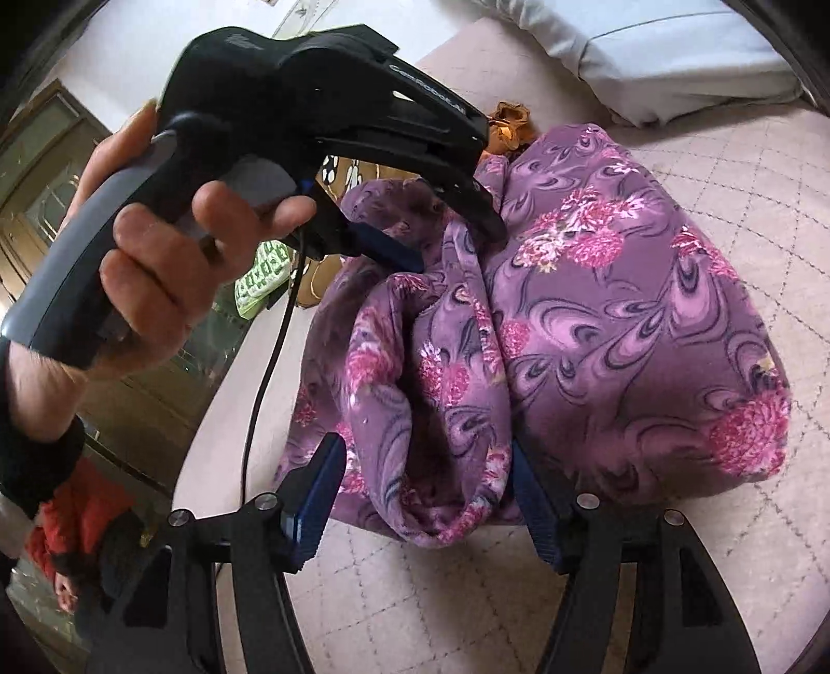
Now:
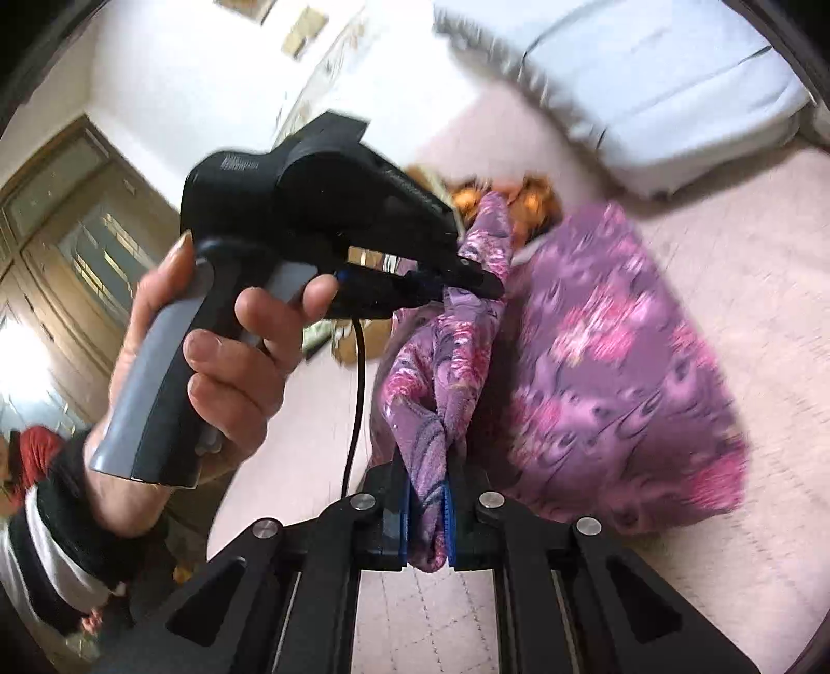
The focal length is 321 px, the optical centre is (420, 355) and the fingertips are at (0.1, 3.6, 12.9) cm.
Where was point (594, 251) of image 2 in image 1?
[571, 163]
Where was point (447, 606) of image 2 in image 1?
[386, 583]
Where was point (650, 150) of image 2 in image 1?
[638, 65]
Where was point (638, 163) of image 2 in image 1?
[625, 76]
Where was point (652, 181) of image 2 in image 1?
[639, 103]
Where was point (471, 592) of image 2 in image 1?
[413, 569]
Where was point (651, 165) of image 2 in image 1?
[640, 80]
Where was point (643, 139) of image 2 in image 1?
[630, 53]
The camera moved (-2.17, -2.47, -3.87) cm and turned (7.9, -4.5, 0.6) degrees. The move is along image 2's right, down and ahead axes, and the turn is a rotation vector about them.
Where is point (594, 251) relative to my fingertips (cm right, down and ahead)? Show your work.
In image 1: (571, 163)
Lens distortion: too large to triangulate
Depth by eye ≈ 21.3 cm
Right of the camera ≈ 13.4 cm
Down from the camera ≈ -8.1 cm
Offset = (right, down, depth) − fingertips = (13.4, -8.1, 21.3) − (0.1, 3.6, 12.9) = (13.3, -11.7, 8.4) cm
Between the fingers? no
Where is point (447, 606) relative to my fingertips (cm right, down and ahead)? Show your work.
In image 1: (386, 583)
Lens distortion: too large to triangulate
Depth by eye ≈ 14.4 cm
Right of the camera ≈ 1.5 cm
Down from the camera ≈ 14.6 cm
Offset = (right, down, depth) − fingertips = (1.5, 14.6, 14.4) − (0.1, 3.6, 12.9) = (1.4, 11.0, 1.5) cm
Between the fingers? no
